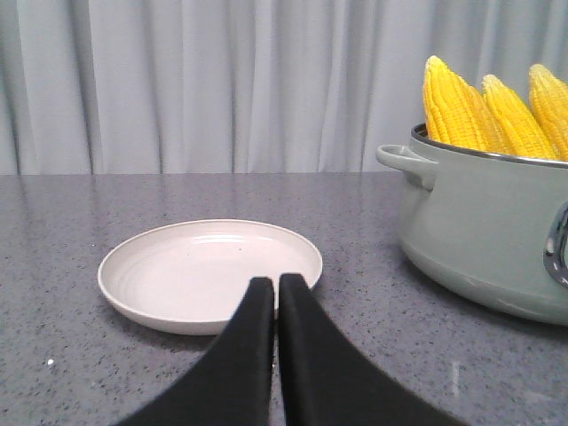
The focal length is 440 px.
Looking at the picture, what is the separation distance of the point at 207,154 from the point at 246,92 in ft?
0.42

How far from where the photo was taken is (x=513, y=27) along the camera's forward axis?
784 mm

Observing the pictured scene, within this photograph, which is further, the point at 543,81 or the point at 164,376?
the point at 543,81

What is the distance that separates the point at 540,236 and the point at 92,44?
2.215 feet

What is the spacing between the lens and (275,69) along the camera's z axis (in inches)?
29.43

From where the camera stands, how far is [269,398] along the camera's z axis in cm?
7.0

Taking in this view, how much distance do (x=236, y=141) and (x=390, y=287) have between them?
1.527 ft

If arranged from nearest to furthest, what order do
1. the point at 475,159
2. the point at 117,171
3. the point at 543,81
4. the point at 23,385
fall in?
the point at 23,385 → the point at 475,159 → the point at 543,81 → the point at 117,171

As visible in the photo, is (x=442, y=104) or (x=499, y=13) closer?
(x=442, y=104)

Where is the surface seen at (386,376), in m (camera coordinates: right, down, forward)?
(0.018, 0.030, 0.072)

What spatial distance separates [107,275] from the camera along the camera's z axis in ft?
1.23

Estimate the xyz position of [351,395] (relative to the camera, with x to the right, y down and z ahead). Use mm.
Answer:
(11, 30, 66)

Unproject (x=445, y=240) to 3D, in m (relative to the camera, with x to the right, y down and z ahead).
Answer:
(0.140, 0.038, 0.362)

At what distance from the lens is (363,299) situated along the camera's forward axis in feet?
1.26

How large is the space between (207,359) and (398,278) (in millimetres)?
372

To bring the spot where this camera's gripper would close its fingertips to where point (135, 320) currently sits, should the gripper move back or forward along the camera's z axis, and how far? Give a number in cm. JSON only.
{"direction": "forward", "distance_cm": 20.2}

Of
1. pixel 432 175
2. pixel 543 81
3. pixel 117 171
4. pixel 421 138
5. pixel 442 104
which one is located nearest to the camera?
pixel 432 175

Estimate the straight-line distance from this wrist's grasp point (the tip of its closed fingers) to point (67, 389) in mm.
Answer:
225

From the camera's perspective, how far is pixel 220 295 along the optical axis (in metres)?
0.37

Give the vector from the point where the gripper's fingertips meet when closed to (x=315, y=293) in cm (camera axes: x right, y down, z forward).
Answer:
(3.7, 5.8, 27.4)

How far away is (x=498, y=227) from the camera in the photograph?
32.7cm

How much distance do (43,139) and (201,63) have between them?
0.30 metres

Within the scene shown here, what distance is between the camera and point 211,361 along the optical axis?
0.08 metres

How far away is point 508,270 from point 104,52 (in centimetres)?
65.6

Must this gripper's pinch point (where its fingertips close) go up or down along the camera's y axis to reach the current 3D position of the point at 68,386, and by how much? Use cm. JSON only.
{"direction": "down", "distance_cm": 9.1}

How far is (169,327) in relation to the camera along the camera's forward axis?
31.0 centimetres

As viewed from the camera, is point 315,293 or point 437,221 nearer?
point 437,221
